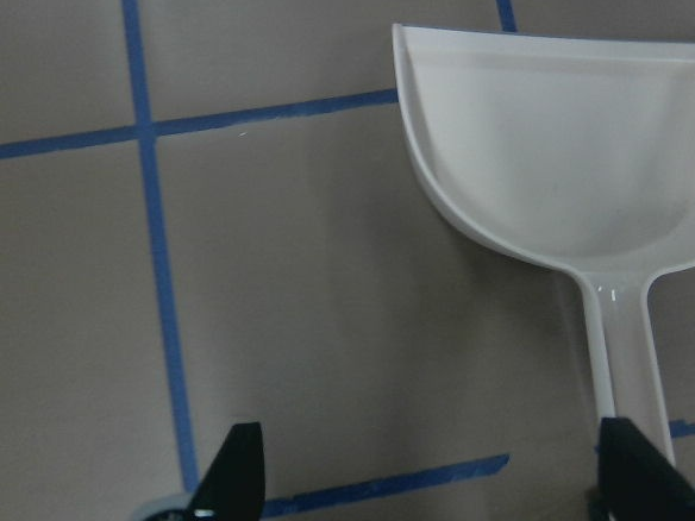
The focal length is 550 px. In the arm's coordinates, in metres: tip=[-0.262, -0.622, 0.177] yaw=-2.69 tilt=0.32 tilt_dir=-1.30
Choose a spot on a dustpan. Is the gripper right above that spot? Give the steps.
Dustpan: at (596, 161)
Going straight down, the gripper lands at: (391, 391)
Gap right in the picture ≈ 0.136 m
Gap up in the picture ≈ 0.143 m
Picture right, in the arm's axes = (cos(yaw), sin(yaw)) = (cos(-2.69), sin(-2.69)) = (-0.900, -0.436)
Picture up, in the arm's axes = (-sin(yaw), cos(yaw)) = (0.436, -0.900)
Move = gap right × picture right + gap up × picture up = 0.136 × (-0.900, -0.436) + 0.143 × (0.436, -0.900) = (-0.060, -0.188) m
New position = tip + move = (-0.262, -0.622) + (-0.060, -0.188) = (-0.322, -0.810) m
Length of the move = √((-0.060)² + (-0.188)²) = 0.197 m
Lined up (within 0.02 m)? 0.197 ≥ 0.02, so no
